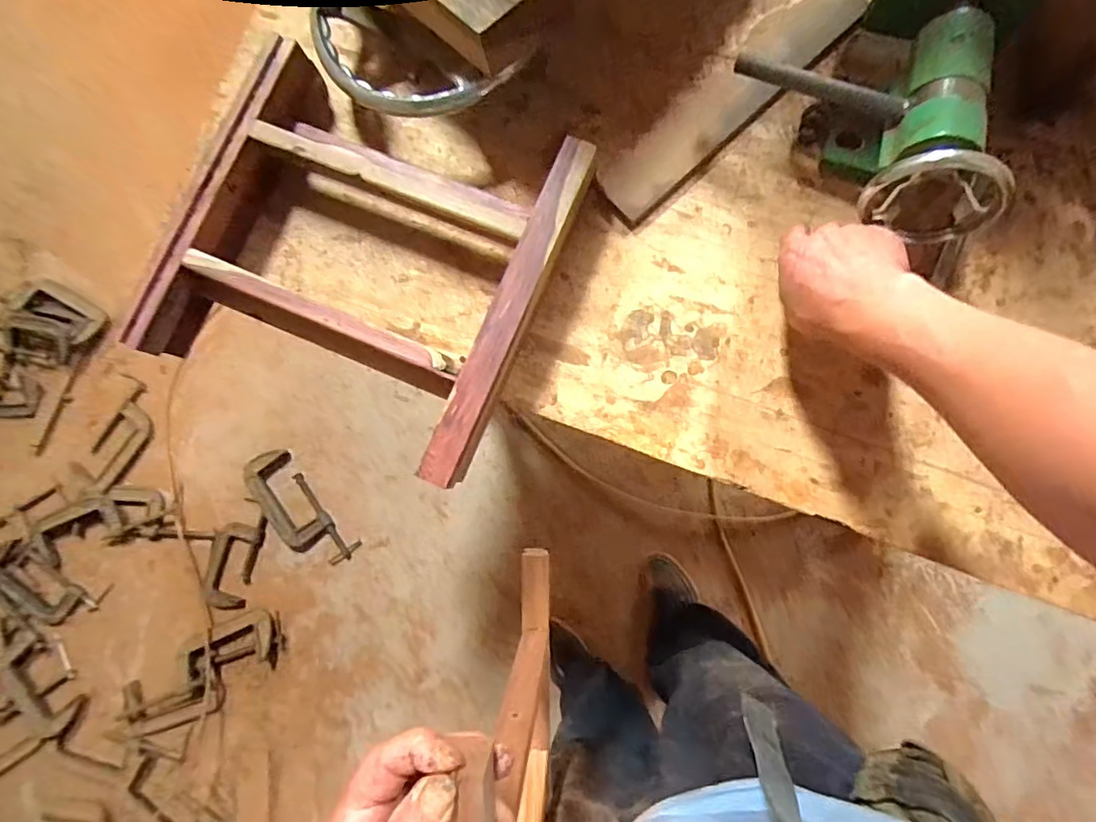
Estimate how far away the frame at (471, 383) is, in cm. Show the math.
Edge pixels: (571, 135), (416, 475)
Actual span ≈ 35.0 cm
Apparent span = √((571 − 416)² + (475 − 135)²) = 374 px
Focal length ≈ 550 px
Depth = focal length × actual span / apparent span = 550 × 35.0 / 374 = 51.5 cm
